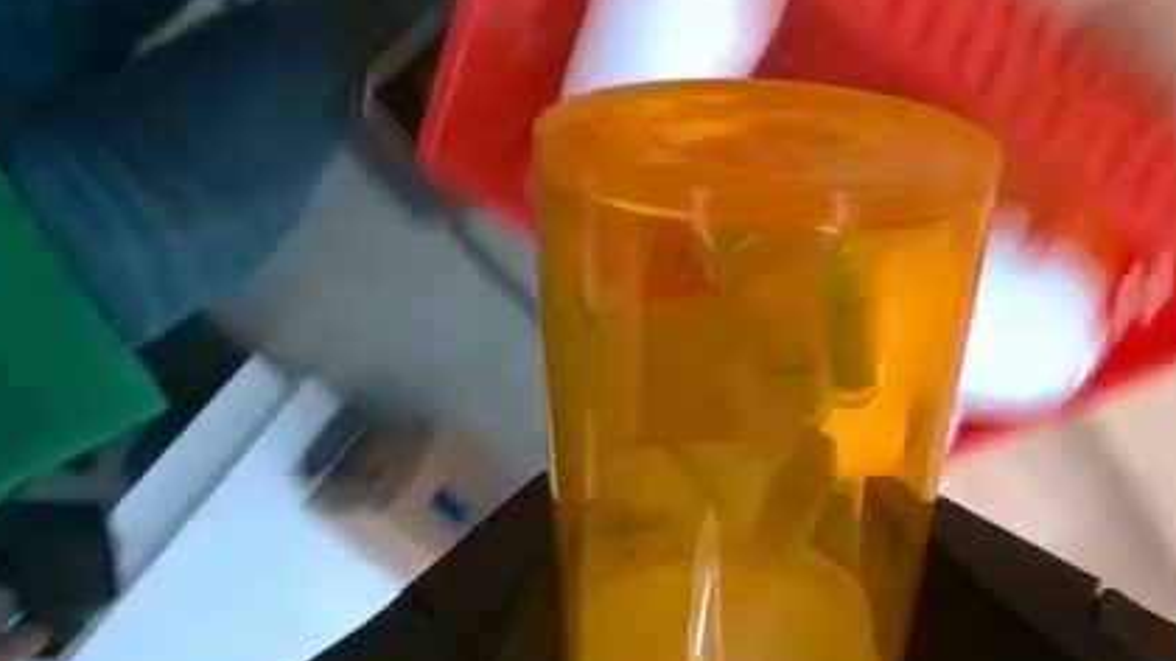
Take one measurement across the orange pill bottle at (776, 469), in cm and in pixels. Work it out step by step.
True span ≈ 3.6 cm
Edges: (550, 469), (942, 469)
Span in the image = 942 − 550 = 392 px
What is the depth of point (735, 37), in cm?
18.3
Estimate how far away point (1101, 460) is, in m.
0.285
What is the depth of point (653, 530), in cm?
8.0
